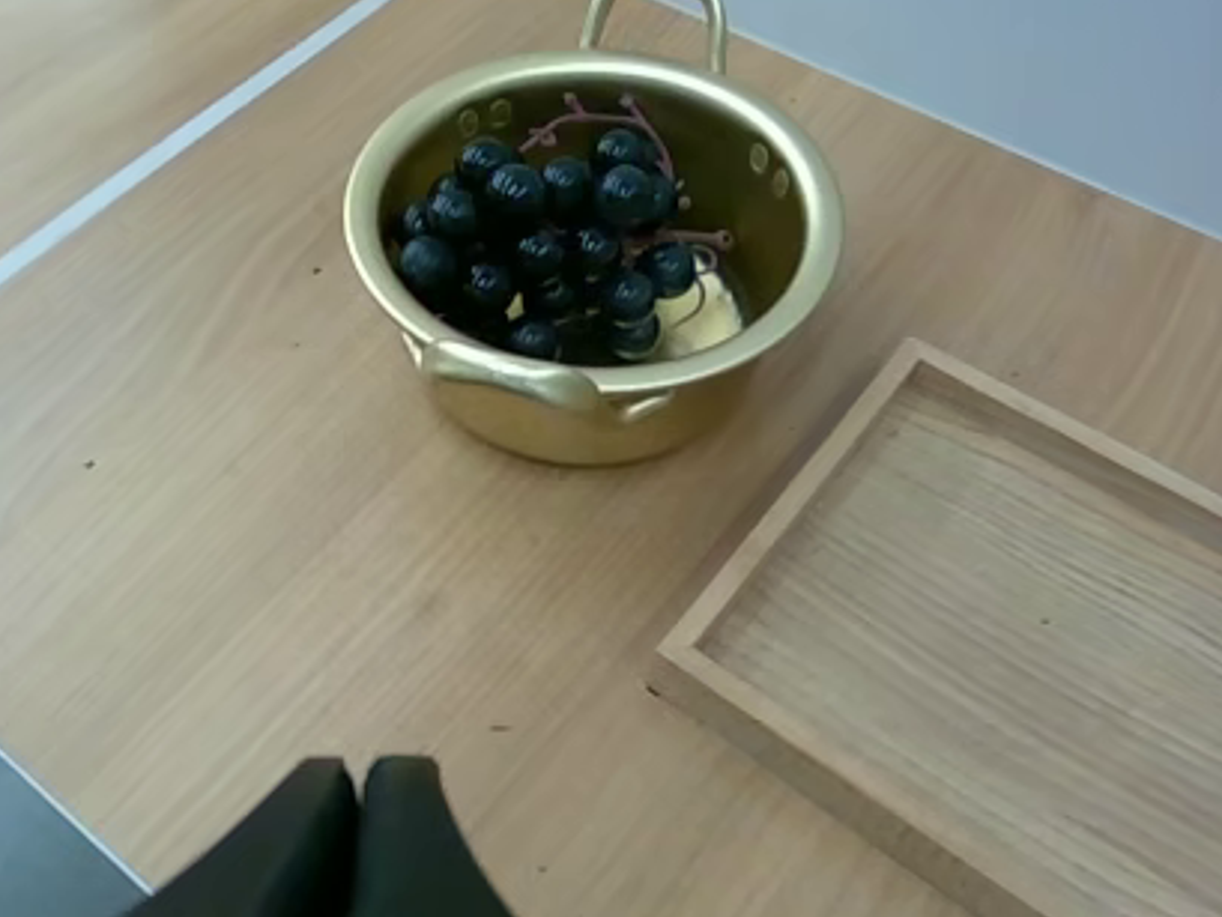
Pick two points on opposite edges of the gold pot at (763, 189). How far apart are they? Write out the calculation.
Real size ≈ 15.8 cm
Edge pixels: (496, 63), (716, 419)
Size in pixels = sqrt((716 - 496)^2 + (419 - 63)^2) = 418 px
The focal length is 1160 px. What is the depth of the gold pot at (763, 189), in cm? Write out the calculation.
Distance from the camera = focal length * real size / size in pixels = 1160 * 15.8 / 418 = 43.8 cm
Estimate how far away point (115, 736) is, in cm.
36.0
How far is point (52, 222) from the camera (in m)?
0.493
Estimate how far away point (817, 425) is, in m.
0.424
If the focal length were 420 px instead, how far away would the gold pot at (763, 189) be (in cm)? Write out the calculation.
Distance from the camera = focal length * real size / size in pixels = 420 * 15.8 / 418 = 15.9 cm
